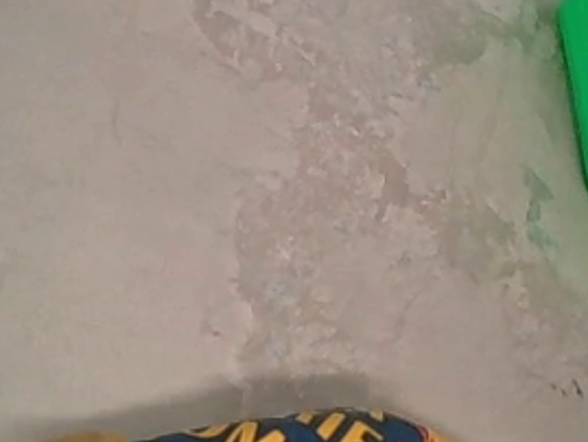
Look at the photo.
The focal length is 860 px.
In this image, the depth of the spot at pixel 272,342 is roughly 15.2 inches.
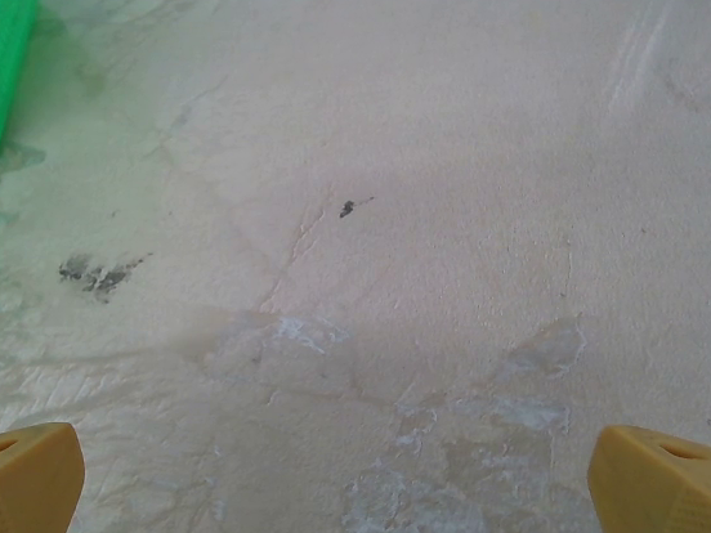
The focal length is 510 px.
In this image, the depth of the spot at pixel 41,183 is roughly 8.6 inches.
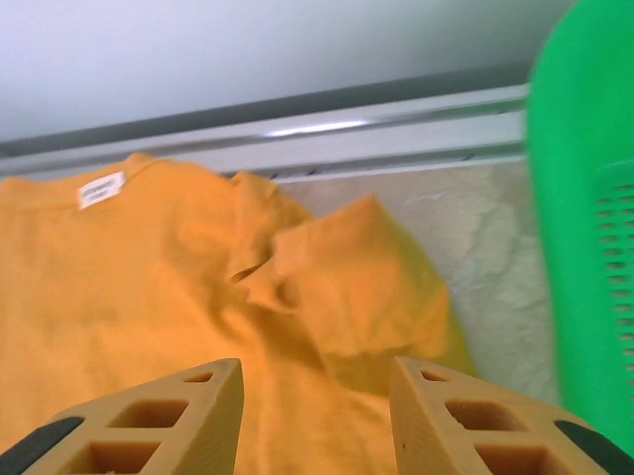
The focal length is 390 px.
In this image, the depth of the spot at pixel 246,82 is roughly 12.0 inches.
